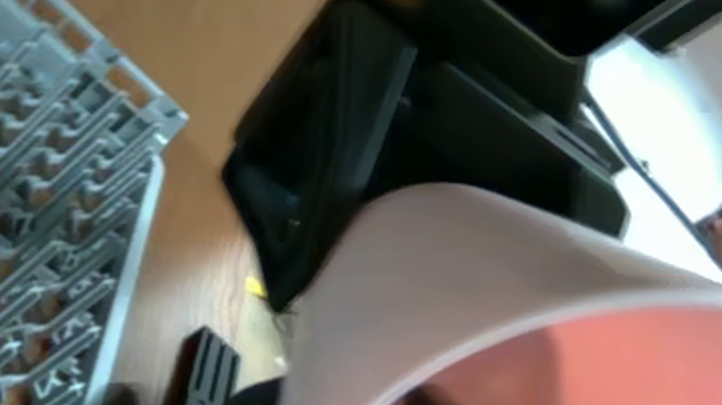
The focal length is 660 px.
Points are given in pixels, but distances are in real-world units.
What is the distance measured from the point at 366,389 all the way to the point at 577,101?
0.480ft

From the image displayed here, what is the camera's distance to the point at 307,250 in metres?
0.128

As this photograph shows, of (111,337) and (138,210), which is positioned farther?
(138,210)

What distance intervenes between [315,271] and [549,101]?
10.3cm

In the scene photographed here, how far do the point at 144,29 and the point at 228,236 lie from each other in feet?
1.043

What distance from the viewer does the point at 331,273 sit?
0.117 metres

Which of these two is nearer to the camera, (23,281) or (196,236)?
(23,281)

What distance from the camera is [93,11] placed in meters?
0.872

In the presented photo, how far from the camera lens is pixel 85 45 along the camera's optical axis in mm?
721

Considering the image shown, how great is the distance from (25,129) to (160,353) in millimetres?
267

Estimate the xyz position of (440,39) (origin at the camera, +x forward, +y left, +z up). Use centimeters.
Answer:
(18.7, -2.2, 4.6)

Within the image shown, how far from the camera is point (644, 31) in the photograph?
170 mm

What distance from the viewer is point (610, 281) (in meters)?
0.070

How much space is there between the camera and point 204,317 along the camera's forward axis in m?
0.753

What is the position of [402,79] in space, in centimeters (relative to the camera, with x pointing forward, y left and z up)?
(16.5, -1.0, 3.1)

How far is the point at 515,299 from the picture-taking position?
7.0 cm

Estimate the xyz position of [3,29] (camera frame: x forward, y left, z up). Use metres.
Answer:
(0.660, 0.388, 0.188)

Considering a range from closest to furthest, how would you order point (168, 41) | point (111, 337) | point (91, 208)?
point (111, 337), point (91, 208), point (168, 41)

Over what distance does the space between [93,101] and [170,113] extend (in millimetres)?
92

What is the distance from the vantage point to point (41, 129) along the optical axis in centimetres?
64.5

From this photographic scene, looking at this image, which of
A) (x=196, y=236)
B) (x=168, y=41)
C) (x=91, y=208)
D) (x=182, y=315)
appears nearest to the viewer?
(x=91, y=208)

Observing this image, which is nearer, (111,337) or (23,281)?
(23,281)

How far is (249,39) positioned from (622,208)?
791mm
